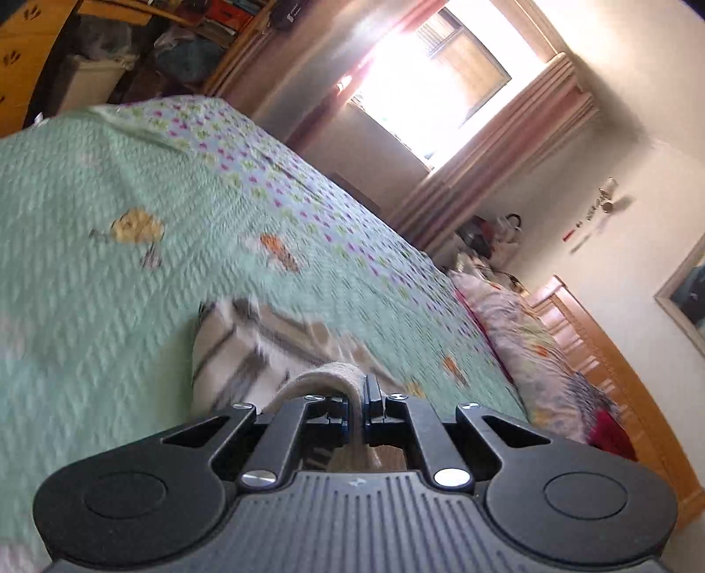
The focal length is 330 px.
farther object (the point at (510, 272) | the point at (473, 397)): The point at (510, 272).
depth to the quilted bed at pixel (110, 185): 39 centimetres.
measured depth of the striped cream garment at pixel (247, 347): 37 centimetres.
